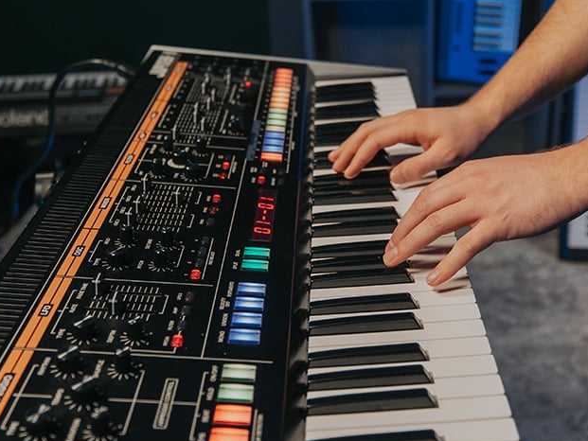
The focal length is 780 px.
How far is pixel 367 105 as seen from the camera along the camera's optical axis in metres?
1.35

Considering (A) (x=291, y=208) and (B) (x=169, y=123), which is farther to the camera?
(B) (x=169, y=123)

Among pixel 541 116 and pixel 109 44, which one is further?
pixel 109 44

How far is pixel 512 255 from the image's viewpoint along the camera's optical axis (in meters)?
2.69

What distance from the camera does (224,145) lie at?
120 centimetres

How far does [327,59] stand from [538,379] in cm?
156

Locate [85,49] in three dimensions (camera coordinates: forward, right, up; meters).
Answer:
(3.30, -0.85, 0.70)

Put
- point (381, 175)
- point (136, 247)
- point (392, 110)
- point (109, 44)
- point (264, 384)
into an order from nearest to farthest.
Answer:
point (264, 384)
point (136, 247)
point (381, 175)
point (392, 110)
point (109, 44)

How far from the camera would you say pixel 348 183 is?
1.12 meters

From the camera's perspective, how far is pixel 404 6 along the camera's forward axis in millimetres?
2942

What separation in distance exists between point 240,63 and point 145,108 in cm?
28

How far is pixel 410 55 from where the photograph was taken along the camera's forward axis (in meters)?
3.05

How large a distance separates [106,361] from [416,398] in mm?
305

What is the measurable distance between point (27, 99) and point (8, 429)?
2.11 m

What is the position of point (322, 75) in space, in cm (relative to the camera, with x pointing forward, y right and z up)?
(158, 6, 30)

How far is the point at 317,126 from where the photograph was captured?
131 centimetres

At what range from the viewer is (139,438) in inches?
27.4

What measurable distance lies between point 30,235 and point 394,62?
7.56 ft

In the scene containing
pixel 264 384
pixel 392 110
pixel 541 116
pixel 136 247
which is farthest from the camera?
pixel 541 116

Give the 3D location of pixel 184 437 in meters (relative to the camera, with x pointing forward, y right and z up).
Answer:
(0.70, -0.10, -0.19)

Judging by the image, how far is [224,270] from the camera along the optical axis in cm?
92

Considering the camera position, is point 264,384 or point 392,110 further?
point 392,110

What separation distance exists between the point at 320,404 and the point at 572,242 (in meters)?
2.06
